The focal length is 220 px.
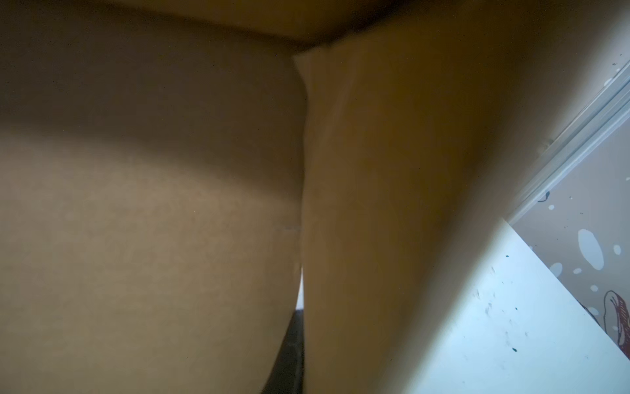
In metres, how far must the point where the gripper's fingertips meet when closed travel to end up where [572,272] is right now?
0.566

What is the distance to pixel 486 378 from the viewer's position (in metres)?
0.200

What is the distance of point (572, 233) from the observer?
41.3 cm

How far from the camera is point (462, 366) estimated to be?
20.1cm

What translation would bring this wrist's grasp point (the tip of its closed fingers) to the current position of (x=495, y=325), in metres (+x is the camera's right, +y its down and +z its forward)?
(0.206, 0.087, 0.154)

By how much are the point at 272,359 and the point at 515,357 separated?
0.257m

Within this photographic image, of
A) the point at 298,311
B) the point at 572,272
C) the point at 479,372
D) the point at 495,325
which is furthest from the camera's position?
the point at 572,272

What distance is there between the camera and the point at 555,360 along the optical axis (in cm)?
23.8

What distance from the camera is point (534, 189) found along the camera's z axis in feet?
1.590

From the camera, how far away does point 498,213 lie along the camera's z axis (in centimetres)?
9.2

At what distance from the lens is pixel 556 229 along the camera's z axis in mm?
437

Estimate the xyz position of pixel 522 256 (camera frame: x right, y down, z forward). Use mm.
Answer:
(357, 98, 375)

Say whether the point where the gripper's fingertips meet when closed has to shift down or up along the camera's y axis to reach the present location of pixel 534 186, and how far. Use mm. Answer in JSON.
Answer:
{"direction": "up", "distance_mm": 67}

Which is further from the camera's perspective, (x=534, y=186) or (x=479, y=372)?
(x=534, y=186)

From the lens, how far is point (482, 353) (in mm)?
218

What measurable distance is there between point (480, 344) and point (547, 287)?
0.694 feet

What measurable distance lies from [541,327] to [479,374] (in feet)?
0.465

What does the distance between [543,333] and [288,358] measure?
0.358m

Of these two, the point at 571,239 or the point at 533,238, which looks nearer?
the point at 571,239

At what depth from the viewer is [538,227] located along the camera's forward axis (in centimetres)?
46.8

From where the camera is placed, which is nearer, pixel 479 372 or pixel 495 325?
pixel 479 372

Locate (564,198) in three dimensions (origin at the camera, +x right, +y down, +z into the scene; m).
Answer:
(0.497, 0.008, 0.435)

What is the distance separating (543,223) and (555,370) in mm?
348

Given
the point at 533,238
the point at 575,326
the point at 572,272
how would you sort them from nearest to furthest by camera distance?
1. the point at 575,326
2. the point at 572,272
3. the point at 533,238

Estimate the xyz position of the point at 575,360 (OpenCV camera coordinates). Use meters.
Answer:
(0.293, 0.172, 0.246)
